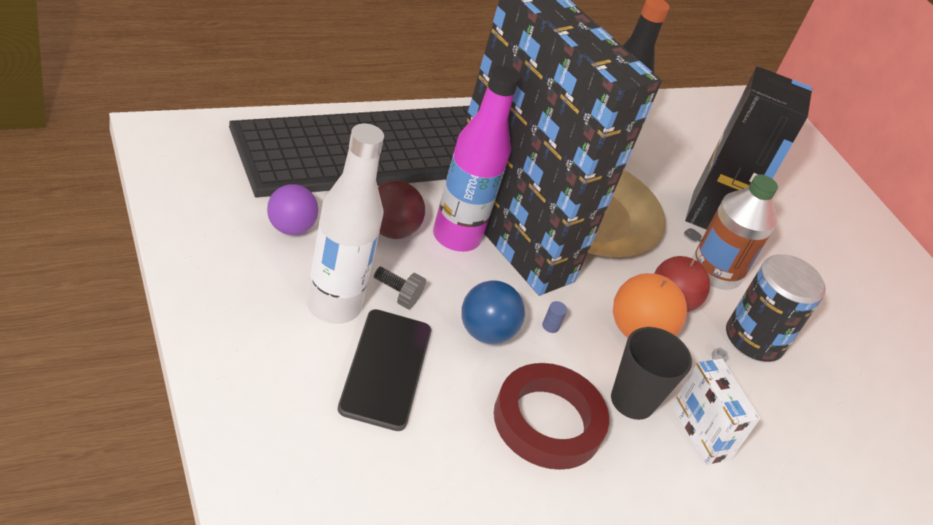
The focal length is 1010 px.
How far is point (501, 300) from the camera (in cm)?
104.8
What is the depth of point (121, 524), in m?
1.75
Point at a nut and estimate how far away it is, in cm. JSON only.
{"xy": [720, 353], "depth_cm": 115.8}
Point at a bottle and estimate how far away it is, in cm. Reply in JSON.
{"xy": [348, 232], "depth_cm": 97.2}
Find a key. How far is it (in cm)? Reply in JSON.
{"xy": [692, 235], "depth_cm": 130.0}
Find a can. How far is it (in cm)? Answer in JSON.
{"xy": [775, 308], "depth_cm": 110.8}
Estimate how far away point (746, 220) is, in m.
1.17
